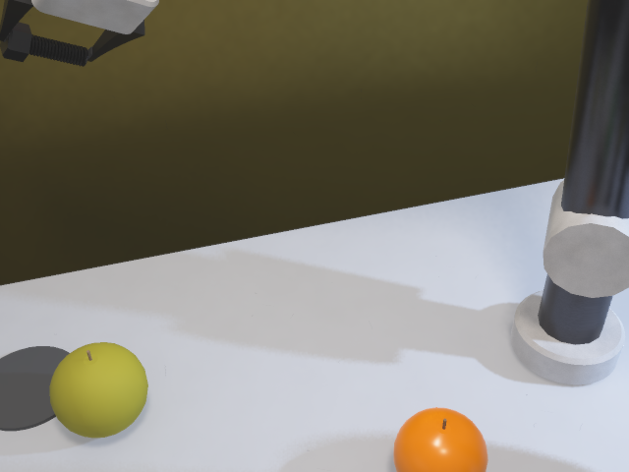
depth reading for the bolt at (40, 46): 70.8 cm
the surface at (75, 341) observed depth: 74.4 cm
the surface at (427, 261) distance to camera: 83.1 cm
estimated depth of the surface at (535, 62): 110.7 cm
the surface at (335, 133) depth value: 108.3 cm
